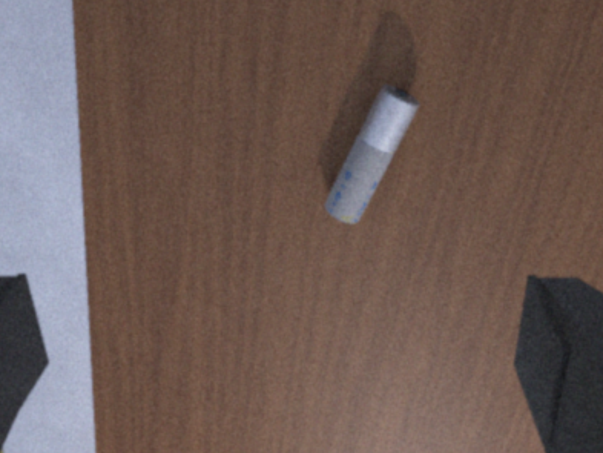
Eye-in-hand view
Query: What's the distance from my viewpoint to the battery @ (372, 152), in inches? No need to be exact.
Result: Its depth is about 9in.
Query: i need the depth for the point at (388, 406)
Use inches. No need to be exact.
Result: It's 12in away.
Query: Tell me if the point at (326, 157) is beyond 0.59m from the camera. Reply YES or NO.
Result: NO
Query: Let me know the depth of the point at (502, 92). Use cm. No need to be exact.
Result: 23cm from the camera.
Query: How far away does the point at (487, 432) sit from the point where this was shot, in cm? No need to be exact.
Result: 31cm or so.
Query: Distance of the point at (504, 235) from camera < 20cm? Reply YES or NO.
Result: NO
